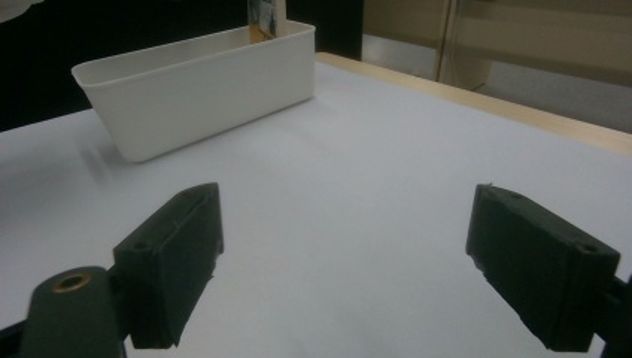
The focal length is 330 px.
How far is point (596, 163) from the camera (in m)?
0.310
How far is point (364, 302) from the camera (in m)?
0.211
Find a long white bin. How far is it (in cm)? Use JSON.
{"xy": [172, 93], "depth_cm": 34.3}
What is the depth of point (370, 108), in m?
0.437
